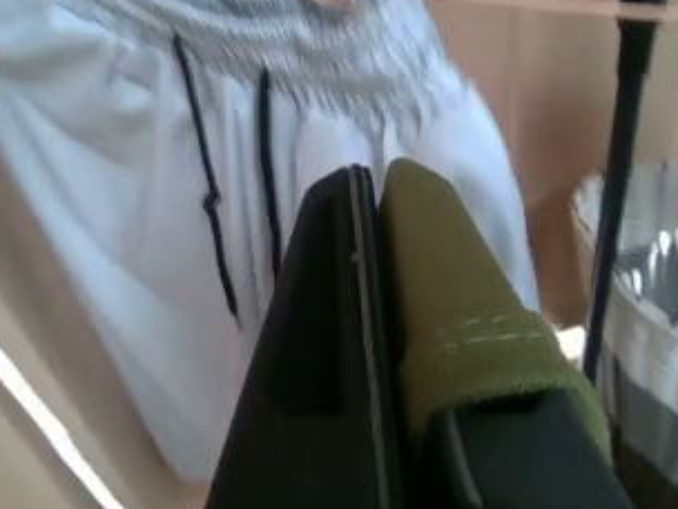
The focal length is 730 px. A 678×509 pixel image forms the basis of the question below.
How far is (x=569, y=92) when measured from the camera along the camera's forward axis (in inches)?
33.81

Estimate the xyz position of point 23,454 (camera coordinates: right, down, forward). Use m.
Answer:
(-0.317, 0.199, 0.722)

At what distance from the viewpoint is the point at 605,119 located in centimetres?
90.9

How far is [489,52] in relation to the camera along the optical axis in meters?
0.763

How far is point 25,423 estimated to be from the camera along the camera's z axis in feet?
2.304

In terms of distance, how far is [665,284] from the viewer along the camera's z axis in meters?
0.982

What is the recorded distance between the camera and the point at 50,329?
0.643m

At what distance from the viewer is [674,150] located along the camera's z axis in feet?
3.377

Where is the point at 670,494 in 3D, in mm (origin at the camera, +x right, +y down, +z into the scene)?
(418, 305, 947)

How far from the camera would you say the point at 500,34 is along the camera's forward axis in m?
0.756

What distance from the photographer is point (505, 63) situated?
30.87 inches
